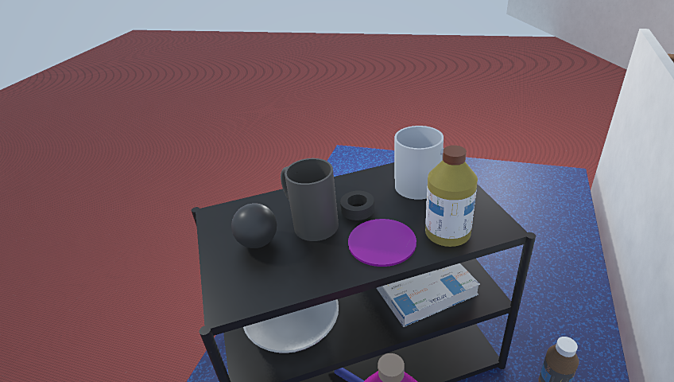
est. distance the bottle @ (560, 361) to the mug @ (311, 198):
49.6 centimeters.
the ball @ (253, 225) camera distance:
63.6 centimeters.
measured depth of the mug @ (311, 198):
63.4 centimeters.
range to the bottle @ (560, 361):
73.8 centimeters.
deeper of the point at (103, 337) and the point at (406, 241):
The point at (103, 337).
